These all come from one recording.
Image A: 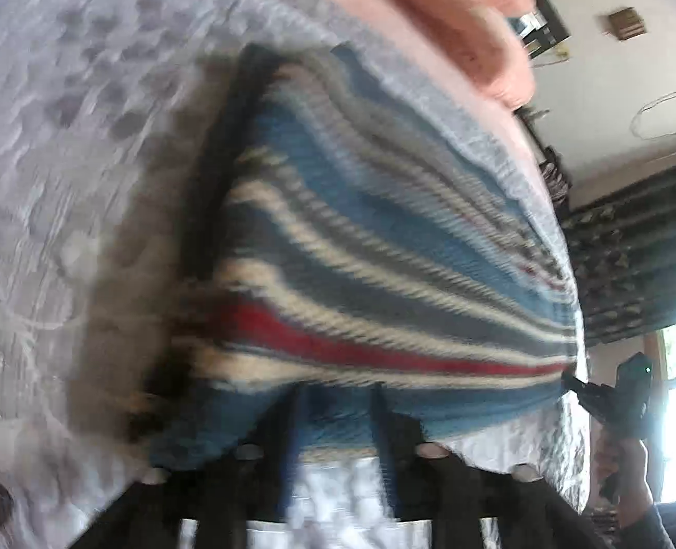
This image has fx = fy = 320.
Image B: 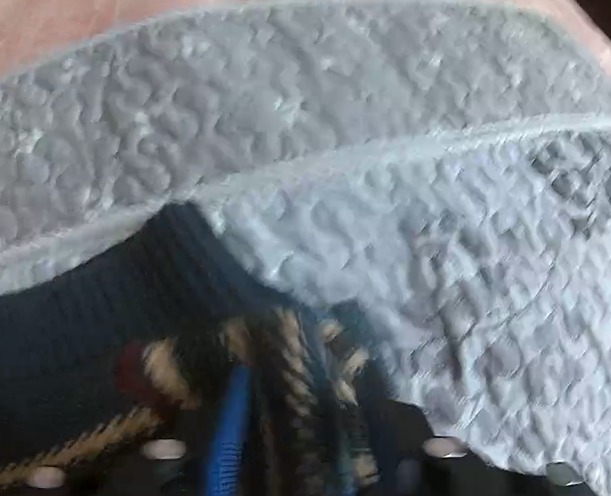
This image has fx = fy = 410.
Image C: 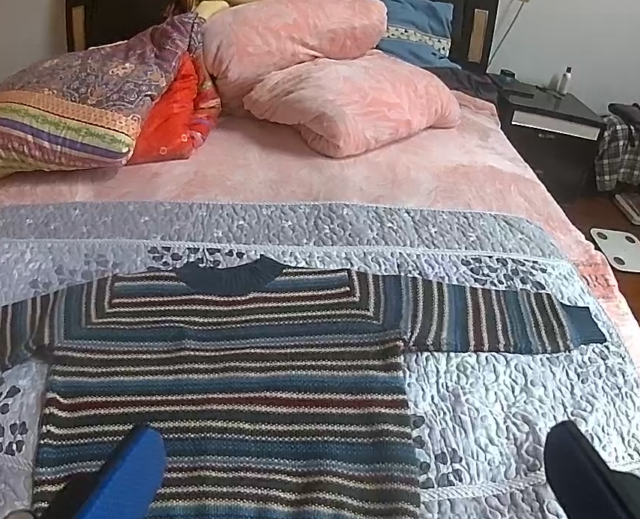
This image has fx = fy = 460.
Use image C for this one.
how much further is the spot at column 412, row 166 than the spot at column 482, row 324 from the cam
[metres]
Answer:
0.440m
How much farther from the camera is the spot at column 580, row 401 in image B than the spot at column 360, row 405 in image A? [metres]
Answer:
0.101m
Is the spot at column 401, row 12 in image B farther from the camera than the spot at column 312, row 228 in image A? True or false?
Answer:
True
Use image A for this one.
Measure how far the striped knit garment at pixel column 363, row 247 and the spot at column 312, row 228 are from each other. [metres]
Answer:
0.028m
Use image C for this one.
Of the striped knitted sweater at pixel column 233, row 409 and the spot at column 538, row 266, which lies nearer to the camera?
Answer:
The striped knitted sweater at pixel column 233, row 409
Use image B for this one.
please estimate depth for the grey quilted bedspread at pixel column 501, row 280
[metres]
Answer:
0.232m
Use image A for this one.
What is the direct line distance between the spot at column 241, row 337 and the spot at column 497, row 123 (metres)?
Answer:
0.766m
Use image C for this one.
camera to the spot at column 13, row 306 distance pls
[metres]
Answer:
0.704m
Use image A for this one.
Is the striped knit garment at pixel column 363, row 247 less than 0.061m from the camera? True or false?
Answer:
False
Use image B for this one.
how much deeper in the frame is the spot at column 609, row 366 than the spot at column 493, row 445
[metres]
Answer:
0.032m
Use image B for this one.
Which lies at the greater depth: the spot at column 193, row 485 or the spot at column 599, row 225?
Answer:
The spot at column 599, row 225
